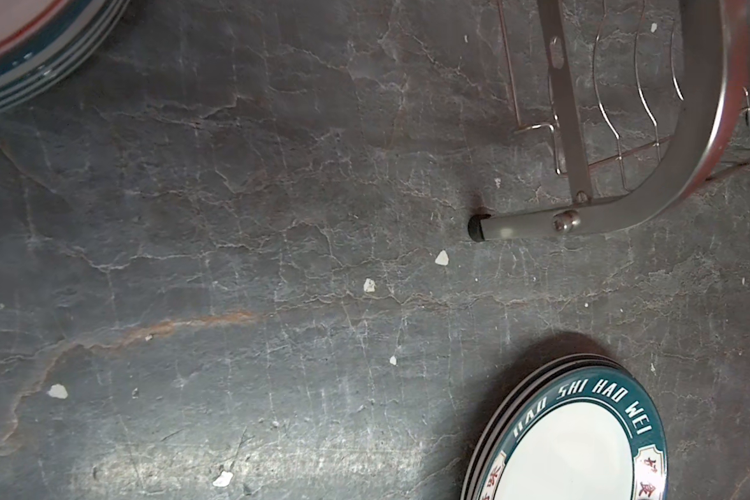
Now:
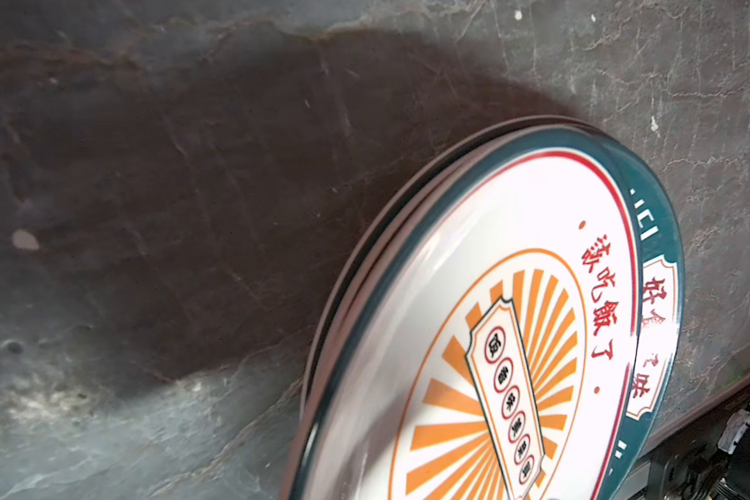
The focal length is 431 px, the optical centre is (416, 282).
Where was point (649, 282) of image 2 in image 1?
[645, 459]
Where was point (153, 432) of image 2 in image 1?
[396, 462]
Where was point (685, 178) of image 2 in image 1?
[672, 403]
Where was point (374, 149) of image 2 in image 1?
[516, 352]
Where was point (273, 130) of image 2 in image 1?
[481, 336]
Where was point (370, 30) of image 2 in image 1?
[525, 303]
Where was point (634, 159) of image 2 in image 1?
[639, 385]
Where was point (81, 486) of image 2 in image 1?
[364, 478]
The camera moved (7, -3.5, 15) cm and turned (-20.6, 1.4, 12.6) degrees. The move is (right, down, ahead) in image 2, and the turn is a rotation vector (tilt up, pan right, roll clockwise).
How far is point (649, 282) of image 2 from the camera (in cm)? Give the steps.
Same point in image 1: (645, 459)
Lens distortion: small, but non-square pixels can throw off triangulation
Depth by eye ~ 18.8 cm
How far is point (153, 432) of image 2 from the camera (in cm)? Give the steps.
Same point in image 1: (396, 462)
Lens distortion: small, but non-square pixels can throw off triangulation
Depth by eye ~ 12.5 cm
